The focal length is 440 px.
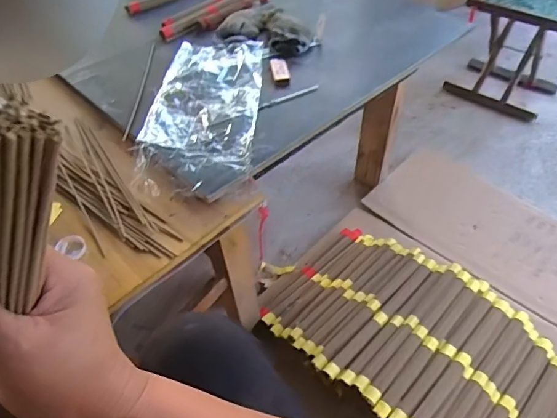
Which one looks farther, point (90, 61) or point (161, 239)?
point (90, 61)

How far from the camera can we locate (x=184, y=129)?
67.9 cm

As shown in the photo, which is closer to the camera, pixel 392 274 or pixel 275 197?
pixel 392 274

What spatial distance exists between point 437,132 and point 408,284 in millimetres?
664

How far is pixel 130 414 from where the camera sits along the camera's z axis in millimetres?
219

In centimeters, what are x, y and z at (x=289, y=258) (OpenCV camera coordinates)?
(2.6, 11.9, 107.1)

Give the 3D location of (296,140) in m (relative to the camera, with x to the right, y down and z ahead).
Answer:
(0.027, -0.106, 0.687)

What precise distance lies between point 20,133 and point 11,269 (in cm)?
6.2

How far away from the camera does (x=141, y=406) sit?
8.82 inches

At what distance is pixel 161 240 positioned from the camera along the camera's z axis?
0.574 metres

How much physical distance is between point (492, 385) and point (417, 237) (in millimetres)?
420

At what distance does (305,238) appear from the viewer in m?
1.111

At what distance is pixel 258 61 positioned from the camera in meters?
0.812

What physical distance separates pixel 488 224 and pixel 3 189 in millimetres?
1129

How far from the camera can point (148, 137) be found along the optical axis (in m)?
0.651

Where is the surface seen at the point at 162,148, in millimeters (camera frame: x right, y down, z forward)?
(-170, -88, 646)

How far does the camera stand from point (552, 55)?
5.380 ft

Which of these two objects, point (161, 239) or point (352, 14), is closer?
point (161, 239)

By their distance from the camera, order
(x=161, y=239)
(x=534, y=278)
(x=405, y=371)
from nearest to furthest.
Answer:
(x=161, y=239) → (x=405, y=371) → (x=534, y=278)

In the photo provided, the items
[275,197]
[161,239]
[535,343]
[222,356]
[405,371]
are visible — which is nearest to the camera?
[222,356]

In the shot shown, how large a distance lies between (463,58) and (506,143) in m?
0.449

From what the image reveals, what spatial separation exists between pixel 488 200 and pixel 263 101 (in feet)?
2.392

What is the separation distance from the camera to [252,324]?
893mm
